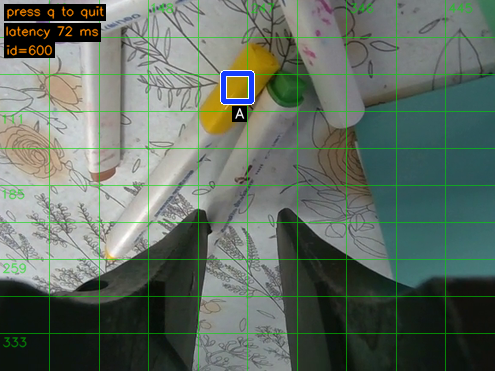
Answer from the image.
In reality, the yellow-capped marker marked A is 0.5 inches wide.
